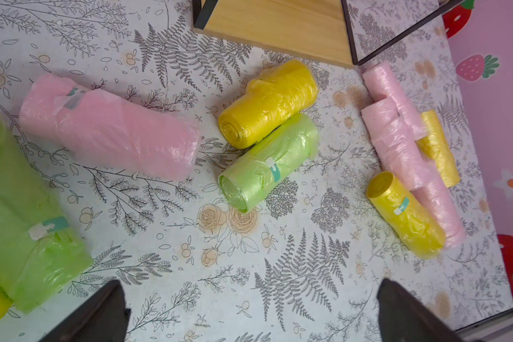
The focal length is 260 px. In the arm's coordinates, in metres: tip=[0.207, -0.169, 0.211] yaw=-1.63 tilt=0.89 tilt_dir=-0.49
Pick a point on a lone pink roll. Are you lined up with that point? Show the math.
Lone pink roll: pixel (109, 127)
Spot straight below the gripper: (164, 254)
Offset right in the picture ≈ -0.063 m
Offset up in the picture ≈ 0.097 m
Picture right, in the arm's axes = (cos(yaw), sin(yaw)) = (cos(-1.63), sin(-1.63)) = (-0.059, -0.998)
Picture up, in the arm's axes = (-sin(yaw), cos(yaw)) = (0.998, -0.059)
Move = offset right × picture right + offset up × picture up = -0.063 × (-0.059, -0.998) + 0.097 × (0.998, -0.059) = (0.101, 0.057) m
Goal = tip + move = (0.207, -0.169) + (0.101, 0.057) = (0.308, -0.112) m
Length of the move = √(0.101² + 0.057²) = 0.116 m
Lined up (within 0.02 m)? 0.116 ≥ 0.02, so no
